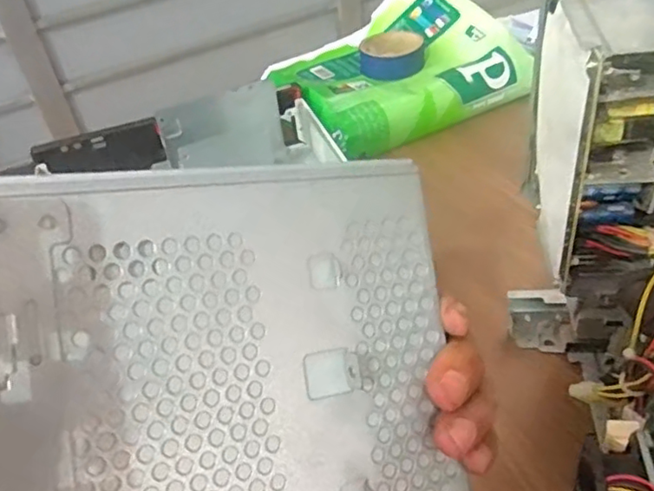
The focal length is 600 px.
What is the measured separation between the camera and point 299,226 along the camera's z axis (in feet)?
0.659

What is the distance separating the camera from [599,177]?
29.8 cm

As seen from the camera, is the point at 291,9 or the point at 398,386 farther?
the point at 291,9

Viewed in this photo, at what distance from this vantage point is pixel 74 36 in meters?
1.251

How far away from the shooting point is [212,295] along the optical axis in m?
0.186

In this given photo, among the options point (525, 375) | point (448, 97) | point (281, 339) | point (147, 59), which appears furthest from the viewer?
point (147, 59)

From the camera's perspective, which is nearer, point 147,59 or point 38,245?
point 38,245

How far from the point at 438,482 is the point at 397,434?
24 millimetres

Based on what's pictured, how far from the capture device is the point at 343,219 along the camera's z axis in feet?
0.682

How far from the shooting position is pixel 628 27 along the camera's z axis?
272 millimetres

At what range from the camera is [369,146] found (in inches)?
28.70

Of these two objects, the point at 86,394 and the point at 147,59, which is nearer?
the point at 86,394

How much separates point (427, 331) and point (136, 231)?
10.6cm

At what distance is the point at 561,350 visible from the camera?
1.666 ft

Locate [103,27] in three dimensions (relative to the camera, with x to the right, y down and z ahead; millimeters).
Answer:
(-475, -464, 1280)

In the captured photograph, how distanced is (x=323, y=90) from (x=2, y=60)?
78.8 cm

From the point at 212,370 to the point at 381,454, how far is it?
65mm

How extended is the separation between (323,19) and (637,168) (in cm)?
129.2

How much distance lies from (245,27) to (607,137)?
1281 millimetres

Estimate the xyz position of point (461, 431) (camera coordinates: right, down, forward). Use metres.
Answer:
(0.046, 0.063, 0.204)

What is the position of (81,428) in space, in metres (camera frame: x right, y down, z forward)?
(-0.068, 0.051, 0.166)

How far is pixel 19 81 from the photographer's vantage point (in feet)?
4.004

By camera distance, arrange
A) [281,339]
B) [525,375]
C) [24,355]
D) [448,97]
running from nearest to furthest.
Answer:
[24,355] → [281,339] → [525,375] → [448,97]
